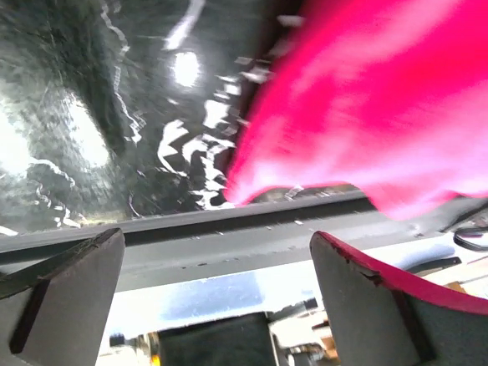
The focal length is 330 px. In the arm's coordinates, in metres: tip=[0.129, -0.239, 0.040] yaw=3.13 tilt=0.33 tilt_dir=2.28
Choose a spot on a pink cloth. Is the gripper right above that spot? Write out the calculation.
Pink cloth: pixel (373, 105)
Going straight down, the gripper lands at: (203, 174)
Error right in the image ≈ 0.057 m
Error up in the image ≈ 0.058 m
Image right, in the arm's axes = (cos(yaw), sin(yaw)) = (cos(3.13), sin(3.13)) = (-1.000, 0.012)
Image up, in the arm's axes = (-sin(yaw), cos(yaw)) = (-0.012, -1.000)
Move = error right × image right + error up × image up = 0.057 × (-1.000, 0.012) + 0.058 × (-0.012, -1.000) = (-0.058, -0.057) m
New position = tip + move = (0.129, -0.239) + (-0.058, -0.057) = (0.071, -0.296) m
Length of the move = √((-0.058)² + (-0.057)²) = 0.081 m
Lined up (within 0.02 m)? 0.081 ≥ 0.02, so no
